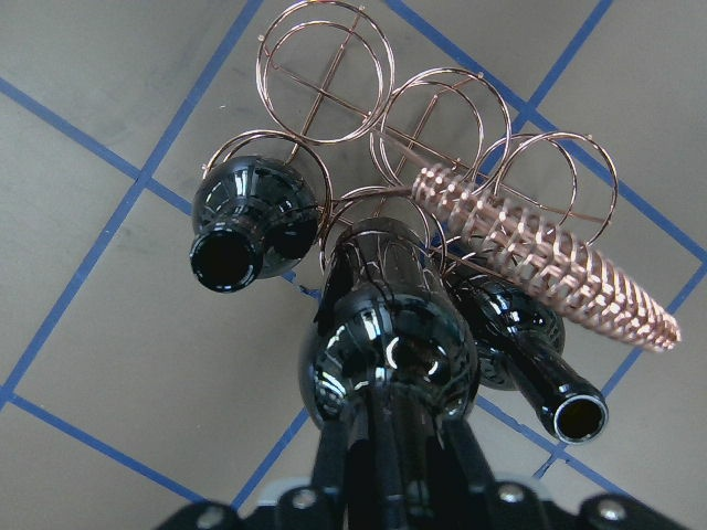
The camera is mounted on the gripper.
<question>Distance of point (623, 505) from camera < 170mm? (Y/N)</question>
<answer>Y</answer>
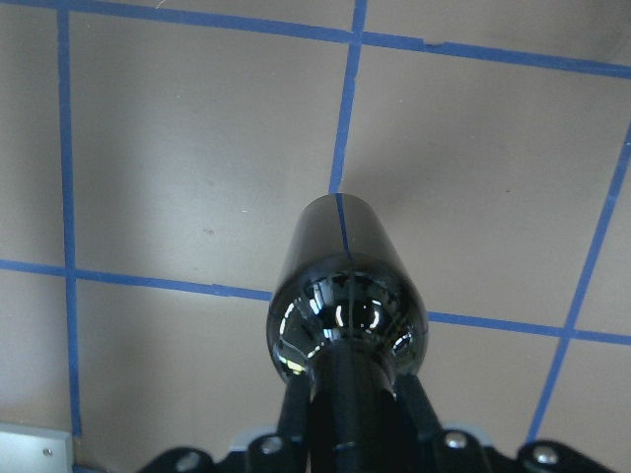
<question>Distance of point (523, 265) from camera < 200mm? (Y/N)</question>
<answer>N</answer>
